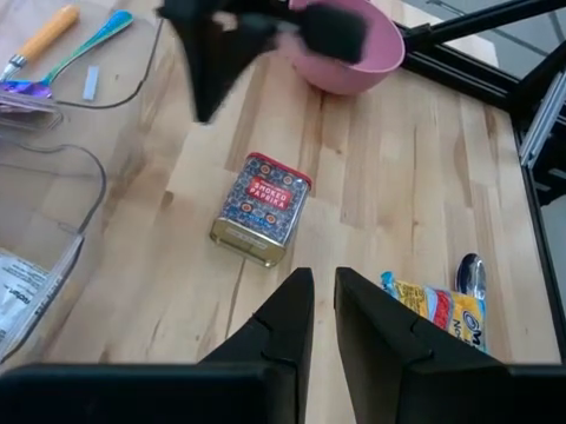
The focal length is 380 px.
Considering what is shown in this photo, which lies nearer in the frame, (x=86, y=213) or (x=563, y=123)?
(x=86, y=213)

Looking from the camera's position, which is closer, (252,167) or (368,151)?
(252,167)

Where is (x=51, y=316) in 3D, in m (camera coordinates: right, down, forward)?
(-0.167, 0.076, 0.277)

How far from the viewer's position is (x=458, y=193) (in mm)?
478

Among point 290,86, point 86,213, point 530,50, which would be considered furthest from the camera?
point 530,50

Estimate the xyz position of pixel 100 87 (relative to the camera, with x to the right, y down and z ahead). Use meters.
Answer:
(-0.182, -0.125, 0.385)

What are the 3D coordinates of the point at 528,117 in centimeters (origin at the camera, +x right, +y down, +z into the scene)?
(38.2, -14.8, 58.2)

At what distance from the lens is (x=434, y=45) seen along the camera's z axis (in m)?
0.539

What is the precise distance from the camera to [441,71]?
56.7cm

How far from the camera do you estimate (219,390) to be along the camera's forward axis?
0.035 metres

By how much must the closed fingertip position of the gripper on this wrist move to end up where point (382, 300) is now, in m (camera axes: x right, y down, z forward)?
(0.009, -0.001, -0.027)

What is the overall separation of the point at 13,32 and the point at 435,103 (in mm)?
520

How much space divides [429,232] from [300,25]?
289 millimetres

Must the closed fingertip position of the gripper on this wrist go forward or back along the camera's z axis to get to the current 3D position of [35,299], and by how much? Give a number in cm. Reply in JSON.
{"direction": "forward", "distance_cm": 13.1}

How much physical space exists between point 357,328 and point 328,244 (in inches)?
11.87

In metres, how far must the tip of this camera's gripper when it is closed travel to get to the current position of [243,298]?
0.231

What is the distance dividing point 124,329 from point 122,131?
18.7 centimetres

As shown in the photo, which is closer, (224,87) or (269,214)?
(224,87)

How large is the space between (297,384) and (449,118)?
567 millimetres

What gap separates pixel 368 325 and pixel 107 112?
37.3 centimetres

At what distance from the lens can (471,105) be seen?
0.581m

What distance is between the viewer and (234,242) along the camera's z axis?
0.328m

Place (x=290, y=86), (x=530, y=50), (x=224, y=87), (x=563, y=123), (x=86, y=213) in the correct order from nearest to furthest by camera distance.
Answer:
1. (x=224, y=87)
2. (x=86, y=213)
3. (x=290, y=86)
4. (x=563, y=123)
5. (x=530, y=50)

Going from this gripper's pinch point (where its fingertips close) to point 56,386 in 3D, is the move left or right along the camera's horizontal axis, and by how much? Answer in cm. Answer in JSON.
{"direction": "left", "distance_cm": 3.3}

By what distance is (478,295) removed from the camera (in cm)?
38.2

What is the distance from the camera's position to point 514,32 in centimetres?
267.3

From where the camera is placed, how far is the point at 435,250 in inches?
16.56
